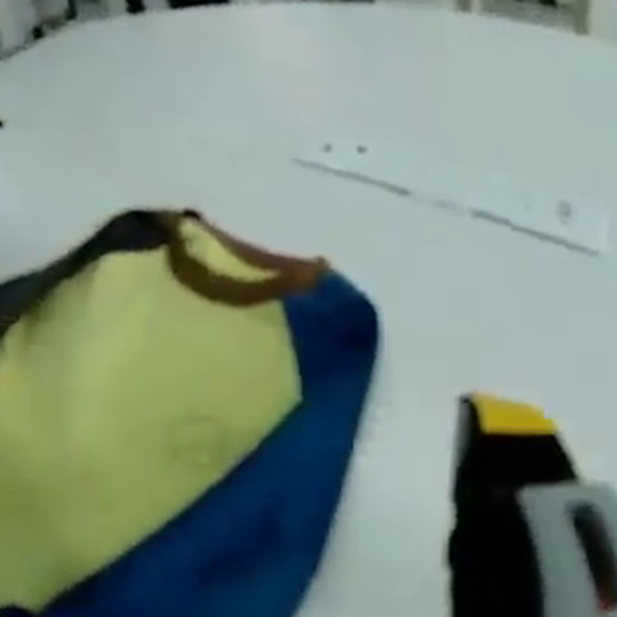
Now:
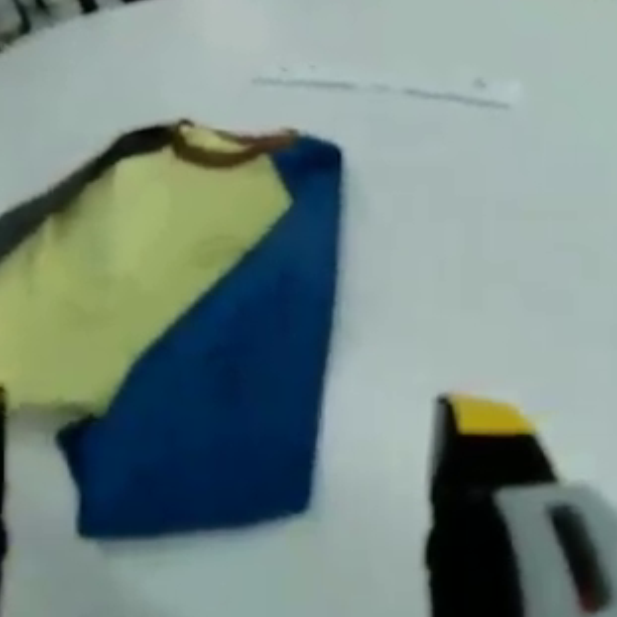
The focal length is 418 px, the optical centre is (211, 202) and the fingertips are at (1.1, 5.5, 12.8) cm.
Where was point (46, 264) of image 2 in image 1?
[6, 384]
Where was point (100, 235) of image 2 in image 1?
[69, 365]
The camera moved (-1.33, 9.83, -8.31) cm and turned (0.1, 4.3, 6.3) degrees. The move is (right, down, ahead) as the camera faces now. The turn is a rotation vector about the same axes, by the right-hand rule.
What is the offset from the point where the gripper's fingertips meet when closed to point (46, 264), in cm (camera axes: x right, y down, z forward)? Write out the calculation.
In image 1: (6, 384)
Lens distortion: too large to triangulate
Depth by eye ~ 32.5 cm
Right of the camera ~ -13.7 cm
Down from the camera ~ 5.1 cm
Offset = (right, down, depth) - fingertips = (-13.7, 5.1, 32.5) - (1.1, 5.5, 12.8) = (-14.8, -0.4, 19.7) cm
Between the fingers? no
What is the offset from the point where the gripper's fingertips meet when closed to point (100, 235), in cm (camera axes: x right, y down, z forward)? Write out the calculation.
In image 1: (69, 365)
Lens distortion: too large to triangulate
Depth by eye ~ 33.7 cm
Right of the camera ~ -9.2 cm
Down from the camera ~ 2.7 cm
Offset = (right, down, depth) - fingertips = (-9.2, 2.7, 33.7) - (1.1, 5.5, 12.8) = (-10.3, -2.8, 20.9) cm
Between the fingers? no
